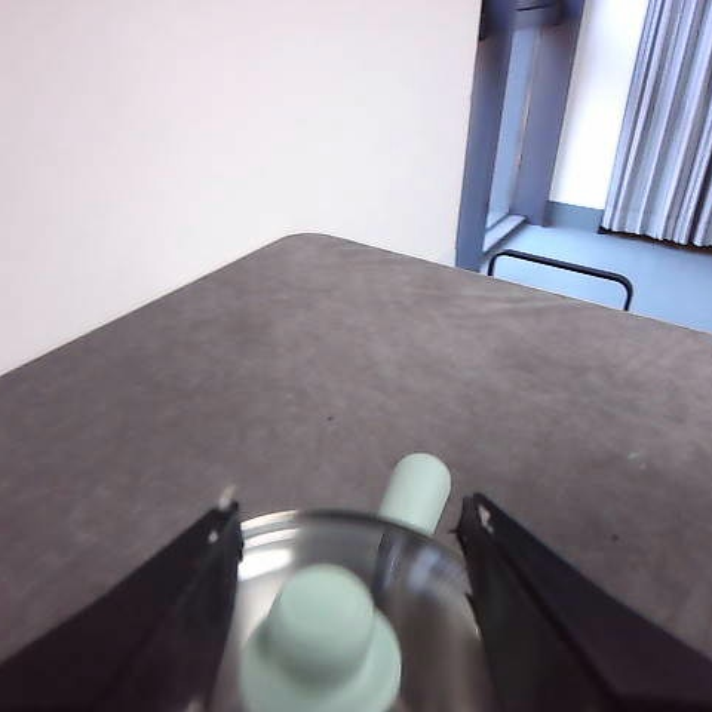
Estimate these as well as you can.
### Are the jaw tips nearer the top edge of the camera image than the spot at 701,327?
No.

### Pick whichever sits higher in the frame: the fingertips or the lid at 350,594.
The fingertips.

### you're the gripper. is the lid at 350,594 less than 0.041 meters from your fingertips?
No.

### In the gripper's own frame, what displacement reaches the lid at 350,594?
0.002 meters left, 0.067 meters down, 0.060 meters forward.

